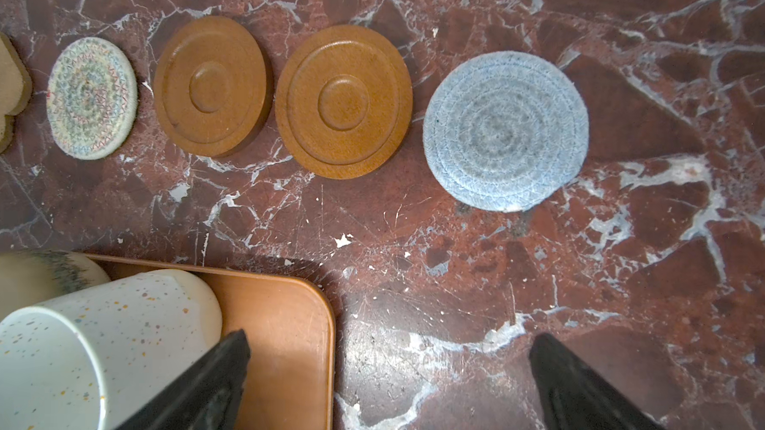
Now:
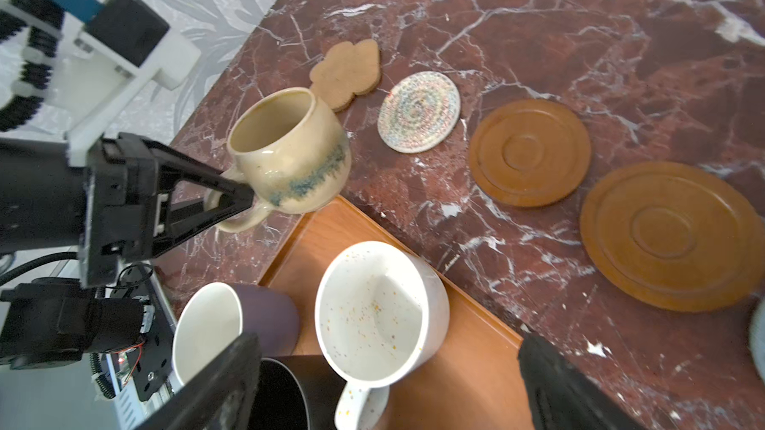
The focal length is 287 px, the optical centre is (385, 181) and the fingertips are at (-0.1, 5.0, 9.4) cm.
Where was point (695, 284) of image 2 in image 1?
[378, 137]
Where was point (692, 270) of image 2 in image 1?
[373, 125]
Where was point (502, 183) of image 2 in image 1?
[205, 135]
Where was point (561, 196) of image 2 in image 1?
[258, 117]
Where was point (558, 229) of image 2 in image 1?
[275, 151]
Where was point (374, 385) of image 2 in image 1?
out of view
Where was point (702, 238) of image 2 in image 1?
[369, 91]
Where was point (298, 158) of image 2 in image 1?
out of view
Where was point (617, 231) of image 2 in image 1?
[313, 124]
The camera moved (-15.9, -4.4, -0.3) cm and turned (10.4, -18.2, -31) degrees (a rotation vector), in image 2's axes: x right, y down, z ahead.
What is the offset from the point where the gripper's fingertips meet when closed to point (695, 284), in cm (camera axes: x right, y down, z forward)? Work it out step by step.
In image 1: (378, 137)
Lens distortion: small
Corrected for the turn = (378, 137) rotated by (-10.4, 18.2, 31) degrees = (478, 214)
Disparity in x = 478 - 695 = -217 px
Pixels from centre = 478 - 385 = 93 px
Depth = (focal length * move right - pixels from centre * move ahead) / disparity = (287 * (-15.9) - 93 * (-0.3)) / (-217) = (-4563.3 - (-27.9)) / (-217) = -4535.4 / (-217) = 20.9 cm
Right of the camera: about 22.7 cm
Down from the camera: about 7.0 cm
From the fingertips = (right, down, depth) - fingertips = (22.7, 7.0, 20.9) - (-0.1, 5.0, 9.4) = (22.8, 2.0, 11.5) cm
Would the fingertips close on that exact spot? no
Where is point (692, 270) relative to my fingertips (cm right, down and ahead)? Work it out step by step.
In image 1: (373, 125)
Lens distortion: small
Corrected for the turn = (373, 125) rotated by (-10.4, 18.2, 31) degrees = (479, 201)
Disparity in x = 479 - 692 = -213 px
Pixels from centre = 479 - 385 = 94 px
Depth = (focal length * move right - pixels from centre * move ahead) / disparity = (287 * (-15.9) - 94 * (-0.3)) / (-213) = (-4563.3 - (-28.2)) / (-213) = -4535.1 / (-213) = 21.3 cm
Right of the camera: about 22.9 cm
Down from the camera: about 6.1 cm
From the fingertips = (right, down, depth) - fingertips = (22.9, 6.1, 21.3) - (-0.1, 5.0, 9.4) = (23.0, 1.1, 11.9) cm
Would the fingertips close on that exact spot? no
